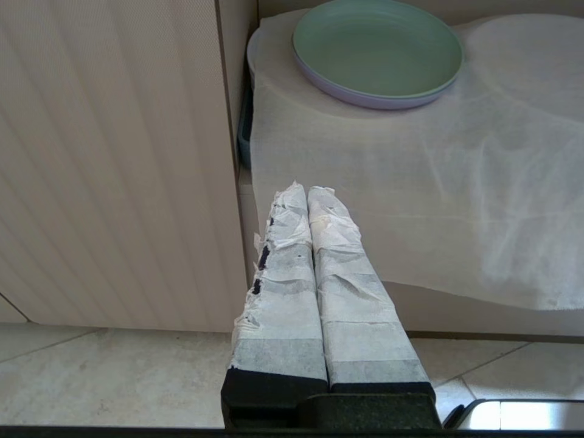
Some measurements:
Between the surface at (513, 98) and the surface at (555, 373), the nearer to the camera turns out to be the surface at (513, 98).
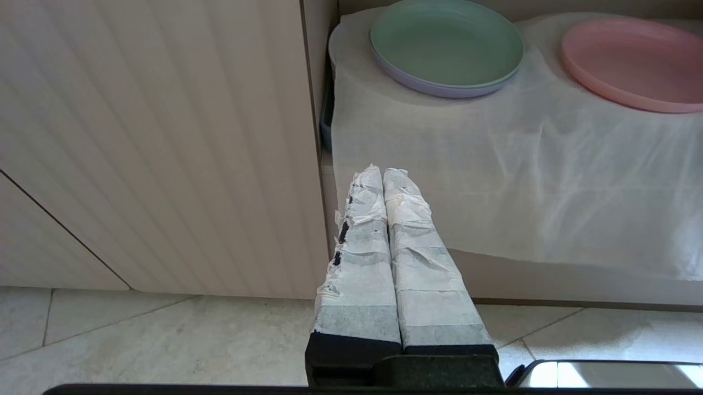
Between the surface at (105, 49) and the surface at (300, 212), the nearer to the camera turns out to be the surface at (105, 49).
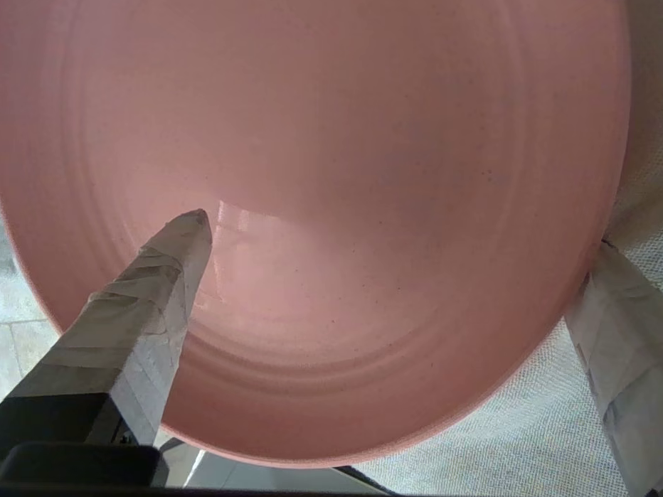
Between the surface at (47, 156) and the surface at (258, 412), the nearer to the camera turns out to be the surface at (258, 412).
